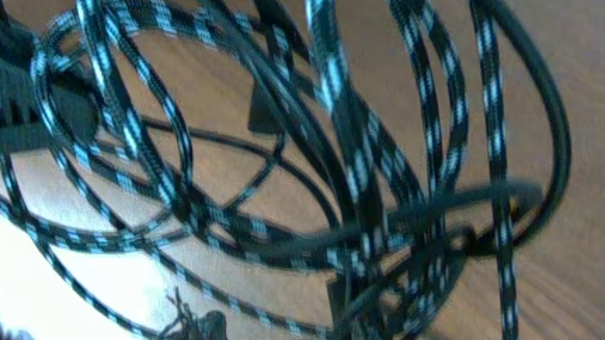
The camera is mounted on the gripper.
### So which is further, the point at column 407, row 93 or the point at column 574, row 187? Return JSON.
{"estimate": "point at column 407, row 93"}

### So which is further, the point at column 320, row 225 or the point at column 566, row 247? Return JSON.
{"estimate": "point at column 320, row 225"}

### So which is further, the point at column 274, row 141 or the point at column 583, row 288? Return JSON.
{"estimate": "point at column 274, row 141"}

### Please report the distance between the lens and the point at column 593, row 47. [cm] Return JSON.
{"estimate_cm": 37.2}

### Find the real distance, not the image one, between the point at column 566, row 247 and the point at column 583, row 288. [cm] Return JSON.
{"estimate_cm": 2.8}

